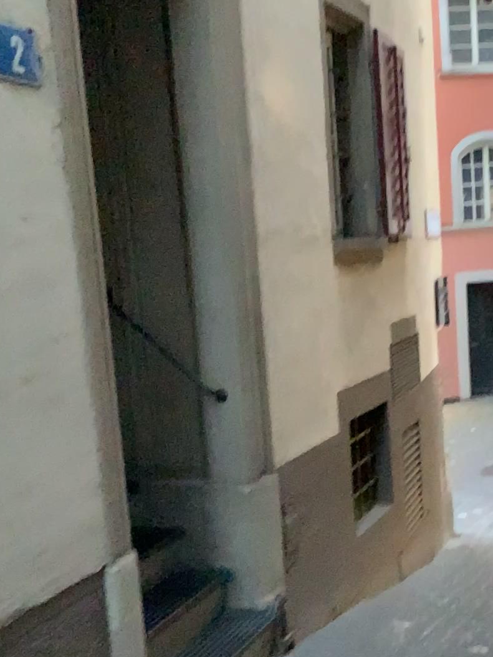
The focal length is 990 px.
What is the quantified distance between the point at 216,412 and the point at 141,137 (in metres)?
1.25

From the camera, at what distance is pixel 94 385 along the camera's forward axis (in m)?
3.30

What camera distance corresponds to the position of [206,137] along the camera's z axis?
4402mm

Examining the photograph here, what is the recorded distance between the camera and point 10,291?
2870 mm

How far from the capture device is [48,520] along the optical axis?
2.97 metres

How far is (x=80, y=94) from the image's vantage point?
3.36 m

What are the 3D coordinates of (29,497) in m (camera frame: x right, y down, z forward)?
(-0.63, 0.49, 2.89)

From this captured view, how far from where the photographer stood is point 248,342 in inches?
176

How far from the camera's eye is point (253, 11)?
4646mm

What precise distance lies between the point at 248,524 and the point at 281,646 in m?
0.67

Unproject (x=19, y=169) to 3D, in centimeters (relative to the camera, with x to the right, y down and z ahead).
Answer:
(-65, -45, 293)

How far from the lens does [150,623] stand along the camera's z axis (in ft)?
13.3

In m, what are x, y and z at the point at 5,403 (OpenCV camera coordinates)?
(-0.68, 0.21, 2.82)

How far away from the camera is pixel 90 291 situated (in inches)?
129
